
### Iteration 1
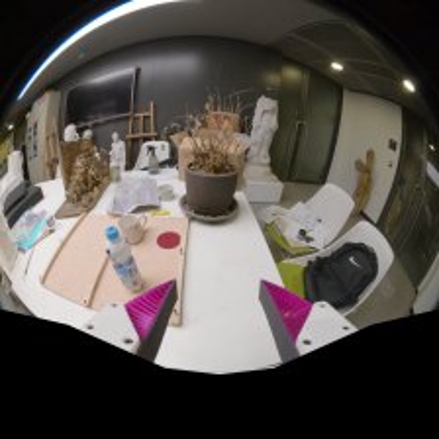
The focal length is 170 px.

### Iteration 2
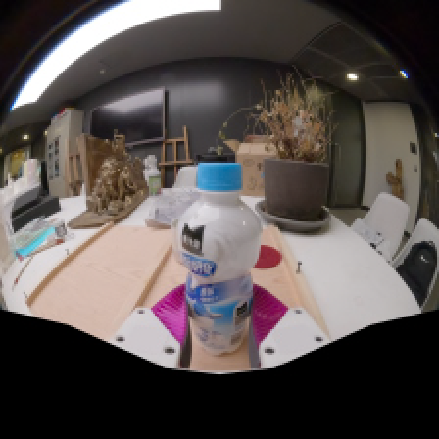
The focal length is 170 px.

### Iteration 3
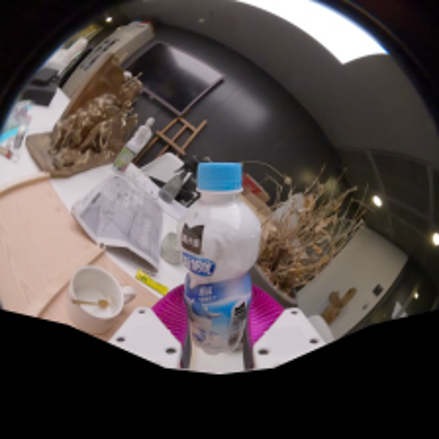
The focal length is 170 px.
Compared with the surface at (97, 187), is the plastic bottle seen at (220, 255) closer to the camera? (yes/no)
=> Yes
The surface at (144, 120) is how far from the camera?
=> 77.7 inches
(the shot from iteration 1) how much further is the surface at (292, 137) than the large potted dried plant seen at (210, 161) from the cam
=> 85.6 inches
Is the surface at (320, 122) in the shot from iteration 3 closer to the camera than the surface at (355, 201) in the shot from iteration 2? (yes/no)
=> Yes
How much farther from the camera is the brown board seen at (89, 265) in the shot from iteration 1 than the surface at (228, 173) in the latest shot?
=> 13.8 inches
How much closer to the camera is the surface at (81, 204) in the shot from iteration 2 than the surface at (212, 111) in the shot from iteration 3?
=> 45.9 inches
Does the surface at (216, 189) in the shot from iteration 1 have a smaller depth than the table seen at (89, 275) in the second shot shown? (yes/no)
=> No
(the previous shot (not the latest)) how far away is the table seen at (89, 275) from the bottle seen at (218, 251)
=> 14.1 inches
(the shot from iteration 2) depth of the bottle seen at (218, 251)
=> 3.4 inches
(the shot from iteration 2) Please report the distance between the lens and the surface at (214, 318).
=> 4.1 inches
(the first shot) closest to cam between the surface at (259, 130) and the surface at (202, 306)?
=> The surface at (202, 306)
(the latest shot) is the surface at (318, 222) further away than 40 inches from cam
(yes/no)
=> No
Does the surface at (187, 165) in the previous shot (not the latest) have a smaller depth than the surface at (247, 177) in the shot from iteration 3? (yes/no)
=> No
